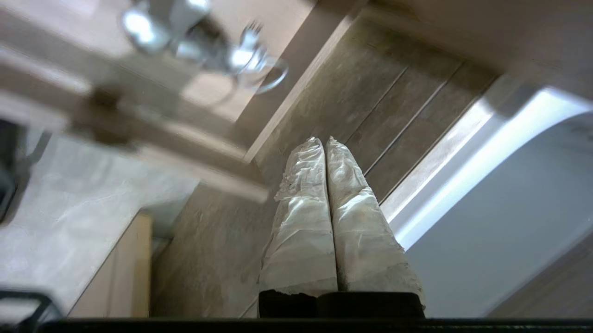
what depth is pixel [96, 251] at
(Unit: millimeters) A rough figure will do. 996 millimeters
